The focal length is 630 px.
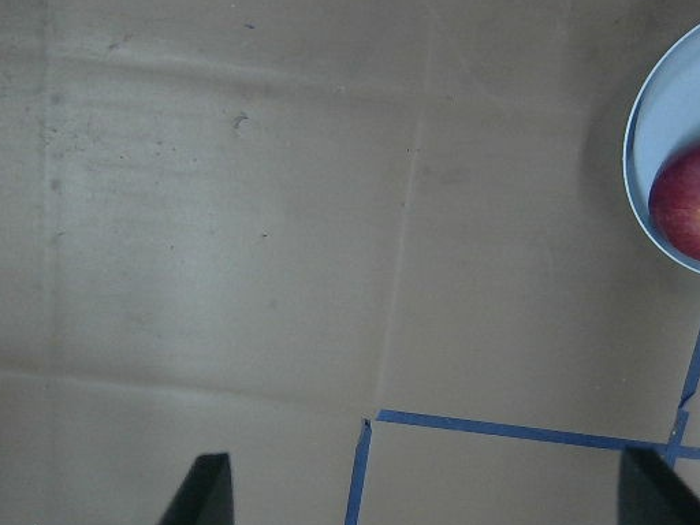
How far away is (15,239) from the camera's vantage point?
0.464 metres

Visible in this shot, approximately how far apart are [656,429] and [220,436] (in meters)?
0.336

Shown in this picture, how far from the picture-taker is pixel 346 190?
441mm

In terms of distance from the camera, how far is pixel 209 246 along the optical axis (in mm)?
458

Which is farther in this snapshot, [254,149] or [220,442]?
[220,442]

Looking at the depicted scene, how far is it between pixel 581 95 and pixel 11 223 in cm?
40.8

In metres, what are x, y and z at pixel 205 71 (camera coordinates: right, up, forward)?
(-0.096, 0.128, 0.422)

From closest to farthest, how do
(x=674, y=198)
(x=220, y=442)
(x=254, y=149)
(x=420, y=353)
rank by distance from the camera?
(x=674, y=198) → (x=254, y=149) → (x=420, y=353) → (x=220, y=442)

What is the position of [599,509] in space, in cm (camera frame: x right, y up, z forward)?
(19.9, -19.6, 50.3)

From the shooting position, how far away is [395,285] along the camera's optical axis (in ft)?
1.505

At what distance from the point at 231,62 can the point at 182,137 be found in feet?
0.203

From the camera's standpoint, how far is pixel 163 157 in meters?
0.441

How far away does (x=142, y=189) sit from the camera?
0.448m

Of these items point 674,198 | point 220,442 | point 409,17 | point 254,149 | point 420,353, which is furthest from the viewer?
point 220,442

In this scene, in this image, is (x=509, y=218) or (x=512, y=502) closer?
(x=509, y=218)

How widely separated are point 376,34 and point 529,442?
32.3cm

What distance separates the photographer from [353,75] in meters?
0.418

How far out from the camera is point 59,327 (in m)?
0.482

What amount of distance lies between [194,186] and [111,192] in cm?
5.9

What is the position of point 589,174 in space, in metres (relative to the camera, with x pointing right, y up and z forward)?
(0.166, 0.061, 0.427)

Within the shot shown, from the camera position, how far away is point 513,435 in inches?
19.22

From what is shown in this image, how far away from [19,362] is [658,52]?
20.03 inches

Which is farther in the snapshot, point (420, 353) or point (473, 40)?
point (420, 353)
